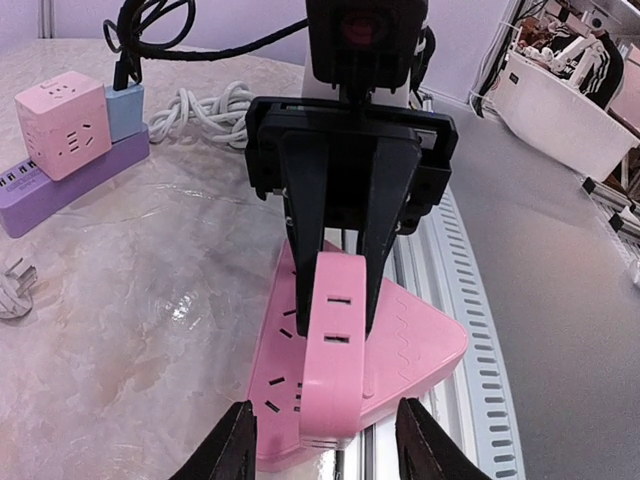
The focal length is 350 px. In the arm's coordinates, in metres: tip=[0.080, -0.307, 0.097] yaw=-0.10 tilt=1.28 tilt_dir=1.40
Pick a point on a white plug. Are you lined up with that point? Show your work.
White plug: pixel (18, 279)
Going straight down, the gripper lands at: (325, 415)
Gap right in the image ≈ -0.176 m
Gap up in the image ≈ 0.068 m
Image right, in the arm's axes = (cos(yaw), sin(yaw)) = (cos(-0.10), sin(-0.10)) = (0.995, -0.100)
Image up, in the arm's axes = (-sin(yaw), cos(yaw)) = (0.100, 0.995)
Move = gap right × image right + gap up × image up = -0.176 × (0.995, -0.100) + 0.068 × (0.100, 0.995) = (-0.168, 0.085) m
New position = tip + move = (0.080, -0.307) + (-0.168, 0.085) = (-0.088, -0.222) m
Distance to move = √((-0.168)² + 0.085²) = 0.188 m
Lined up (within 0.02 m)? 0.188 ≥ 0.02, so no
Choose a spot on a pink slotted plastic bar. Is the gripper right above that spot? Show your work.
Pink slotted plastic bar: pixel (416, 345)
Going straight down, the gripper lands at: (325, 415)
Gap right in the image ≈ 0.063 m
Gap up in the image ≈ 0.057 m
Image right, in the arm's axes = (cos(yaw), sin(yaw)) = (cos(-0.10), sin(-0.10)) = (0.995, -0.100)
Image up, in the arm's axes = (-sin(yaw), cos(yaw)) = (0.100, 0.995)
Move = gap right × image right + gap up × image up = 0.063 × (0.995, -0.100) + 0.057 × (0.100, 0.995) = (0.068, 0.050) m
New position = tip + move = (0.080, -0.307) + (0.068, 0.050) = (0.148, -0.257) m
Distance to move = √(0.068² + 0.050²) = 0.084 m
Lined up (within 0.02 m)? 0.084 ≥ 0.02, so no
